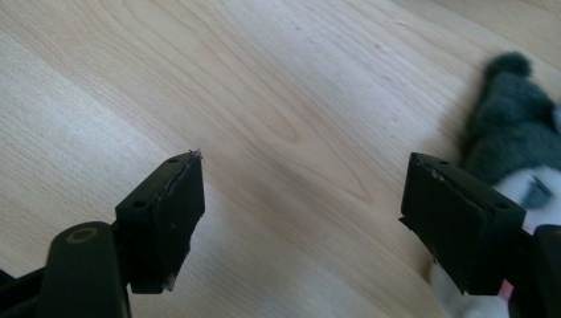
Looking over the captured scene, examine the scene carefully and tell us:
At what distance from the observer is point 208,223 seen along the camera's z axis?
0.462 ft

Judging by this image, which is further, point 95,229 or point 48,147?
point 48,147

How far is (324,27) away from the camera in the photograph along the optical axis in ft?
0.46

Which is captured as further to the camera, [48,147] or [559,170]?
[48,147]

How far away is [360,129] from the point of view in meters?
0.14

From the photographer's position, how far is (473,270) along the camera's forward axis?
6.8cm

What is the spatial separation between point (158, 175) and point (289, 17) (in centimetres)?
10.0

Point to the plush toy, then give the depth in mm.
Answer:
(512, 125), 125 mm

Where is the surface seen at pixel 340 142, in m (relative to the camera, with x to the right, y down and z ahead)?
(0.030, -0.008, 0.143)

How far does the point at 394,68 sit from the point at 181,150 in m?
0.11

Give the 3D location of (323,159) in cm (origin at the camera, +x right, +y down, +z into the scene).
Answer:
(2.2, 0.0, 14.3)

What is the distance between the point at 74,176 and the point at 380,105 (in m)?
0.15

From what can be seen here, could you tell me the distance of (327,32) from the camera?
5.47 inches

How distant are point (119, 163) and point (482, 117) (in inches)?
6.77

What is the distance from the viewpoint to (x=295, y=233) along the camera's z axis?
0.474 ft

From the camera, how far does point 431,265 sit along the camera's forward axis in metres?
0.15

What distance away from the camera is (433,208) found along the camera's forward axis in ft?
0.27

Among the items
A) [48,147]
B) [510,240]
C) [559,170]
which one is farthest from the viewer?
[48,147]
